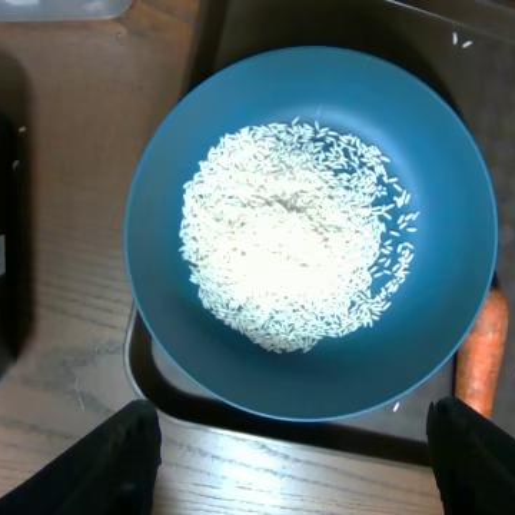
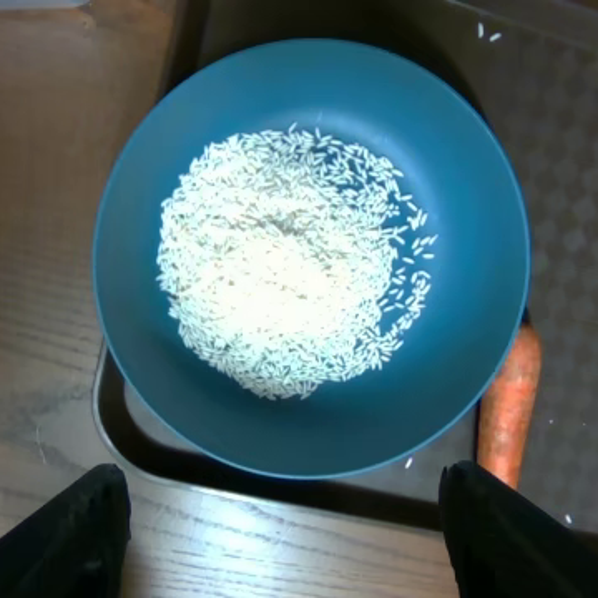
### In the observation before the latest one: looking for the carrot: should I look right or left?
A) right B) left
A

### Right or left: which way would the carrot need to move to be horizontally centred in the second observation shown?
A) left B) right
A

